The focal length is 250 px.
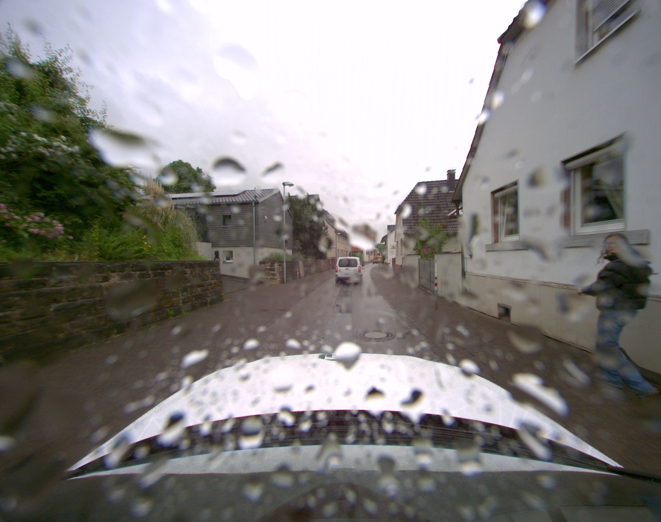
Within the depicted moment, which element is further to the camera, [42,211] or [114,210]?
[114,210]

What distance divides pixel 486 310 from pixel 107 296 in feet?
27.4

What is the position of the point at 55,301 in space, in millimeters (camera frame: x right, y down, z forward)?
(-4420, 658, 3905)

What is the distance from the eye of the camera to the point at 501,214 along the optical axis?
20.1 feet

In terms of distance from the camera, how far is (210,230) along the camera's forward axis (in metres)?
16.0

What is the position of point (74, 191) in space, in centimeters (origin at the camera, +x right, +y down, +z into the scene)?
(-578, -150, 547)

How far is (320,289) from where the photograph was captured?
1332cm

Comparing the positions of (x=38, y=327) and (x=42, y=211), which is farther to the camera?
(x=42, y=211)

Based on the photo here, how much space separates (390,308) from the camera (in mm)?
8010

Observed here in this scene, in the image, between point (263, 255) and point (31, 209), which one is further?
point (263, 255)

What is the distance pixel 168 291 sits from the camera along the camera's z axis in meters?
6.34

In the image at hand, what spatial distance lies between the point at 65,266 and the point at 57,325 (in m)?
0.95

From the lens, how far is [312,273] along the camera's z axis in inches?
953

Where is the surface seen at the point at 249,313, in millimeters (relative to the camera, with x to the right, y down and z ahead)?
(-2429, 1498, 6973)

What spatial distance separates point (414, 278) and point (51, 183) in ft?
50.5

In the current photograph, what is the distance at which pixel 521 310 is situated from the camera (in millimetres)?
5058

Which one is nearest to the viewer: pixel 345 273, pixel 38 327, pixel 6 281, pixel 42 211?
pixel 6 281

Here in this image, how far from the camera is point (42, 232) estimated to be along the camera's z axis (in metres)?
4.23

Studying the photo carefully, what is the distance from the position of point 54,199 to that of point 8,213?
1.19 m

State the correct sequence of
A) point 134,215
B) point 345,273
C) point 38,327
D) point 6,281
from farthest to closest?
1. point 345,273
2. point 134,215
3. point 38,327
4. point 6,281

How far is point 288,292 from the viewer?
37.5 ft

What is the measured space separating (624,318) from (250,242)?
52.0 ft

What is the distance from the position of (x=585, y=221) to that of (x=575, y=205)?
37 cm
